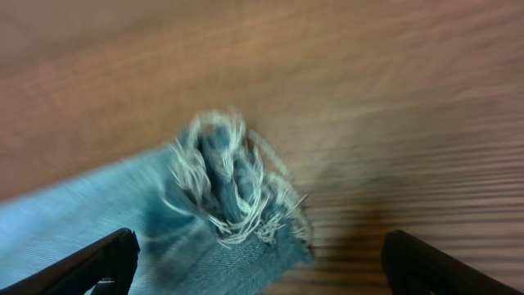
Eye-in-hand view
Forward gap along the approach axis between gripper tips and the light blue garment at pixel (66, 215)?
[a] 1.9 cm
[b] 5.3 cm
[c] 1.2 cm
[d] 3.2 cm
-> [b] 5.3 cm
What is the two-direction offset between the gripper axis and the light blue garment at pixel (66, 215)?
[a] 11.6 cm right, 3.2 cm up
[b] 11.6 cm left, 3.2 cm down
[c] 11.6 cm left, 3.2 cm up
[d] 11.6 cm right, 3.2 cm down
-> [b] 11.6 cm left, 3.2 cm down
